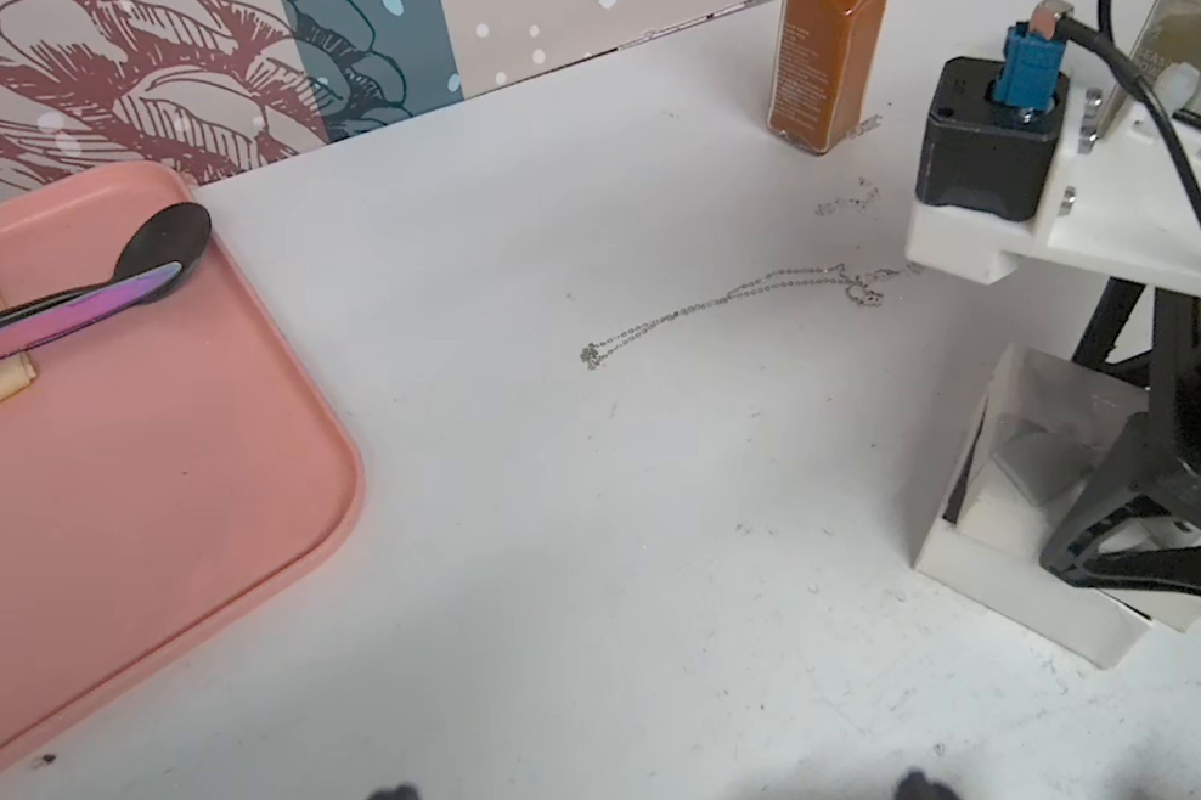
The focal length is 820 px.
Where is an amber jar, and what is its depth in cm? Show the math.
Position in the image: (833, 4)
Edge pixels: (781, 22), (875, 44)
Size in the image = √((875 − 781)² + (44 − 22)²) = 97 px
Actual size ≈ 4.9 cm
Depth = focal length × actual size / size in the image = 820 × 4.9 / 97 = 41.4 cm
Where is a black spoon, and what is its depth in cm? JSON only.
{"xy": [176, 232], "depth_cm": 38.7}
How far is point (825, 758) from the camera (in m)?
0.27
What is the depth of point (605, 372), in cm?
36.4
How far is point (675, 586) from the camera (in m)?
0.30
